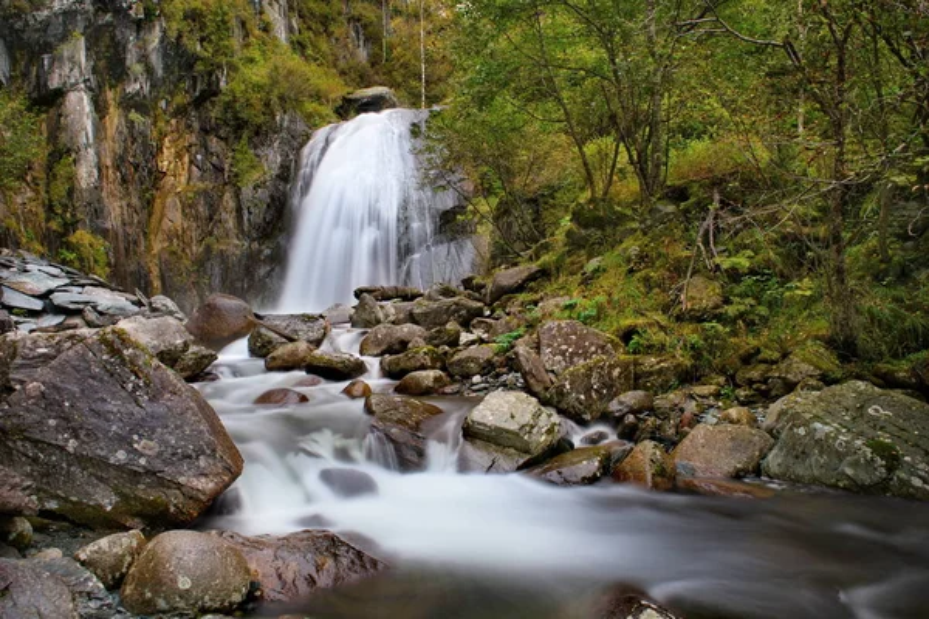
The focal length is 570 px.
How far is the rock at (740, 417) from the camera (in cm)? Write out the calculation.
Edge pixels: (719, 415), (757, 420)
Real size ~ 35.8 cm
Size in the image = sqrt((757 - 719)**2 + (420 - 415)**2) = 38 px
Depth = focal length * real size / size in the image = 570 * 35.8 / 38 = 537.0 cm
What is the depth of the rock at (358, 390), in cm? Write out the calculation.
Edge pixels: (342, 392), (372, 390)
Real size ~ 37.0 cm
Size in the image = sqrt((372 - 342)**2 + (392 - 390)**2) = 30 px
Depth = focal length * real size / size in the image = 570 * 37.0 / 30 = 703.0 cm
